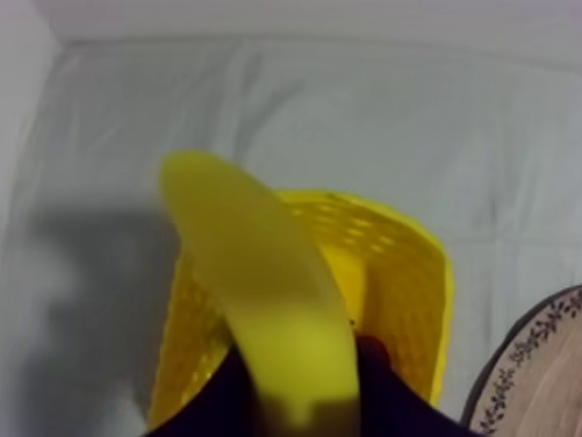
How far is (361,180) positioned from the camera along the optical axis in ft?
1.40

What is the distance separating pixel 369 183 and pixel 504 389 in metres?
0.24

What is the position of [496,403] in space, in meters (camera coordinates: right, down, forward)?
(0.189, 0.169, 0.356)

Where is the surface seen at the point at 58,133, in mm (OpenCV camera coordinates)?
(-261, -97, 452)

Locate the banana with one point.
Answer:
(253, 279)

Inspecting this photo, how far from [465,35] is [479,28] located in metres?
0.02

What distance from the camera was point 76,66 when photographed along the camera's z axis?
1.554 ft

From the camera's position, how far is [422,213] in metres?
0.41

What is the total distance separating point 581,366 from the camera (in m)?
0.36

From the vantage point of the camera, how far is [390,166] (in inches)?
16.83

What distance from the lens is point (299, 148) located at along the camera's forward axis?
43.6 cm

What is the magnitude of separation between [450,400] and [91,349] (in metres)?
0.34

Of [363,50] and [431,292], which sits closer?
[431,292]

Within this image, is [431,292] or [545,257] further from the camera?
[545,257]

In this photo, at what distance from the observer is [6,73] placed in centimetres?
39.8

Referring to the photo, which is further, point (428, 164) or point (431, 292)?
point (428, 164)

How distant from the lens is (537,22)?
394 millimetres

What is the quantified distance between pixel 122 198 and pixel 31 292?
0.14 meters

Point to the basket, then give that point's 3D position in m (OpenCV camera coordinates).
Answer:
(400,291), at (0.088, 0.058, 0.352)
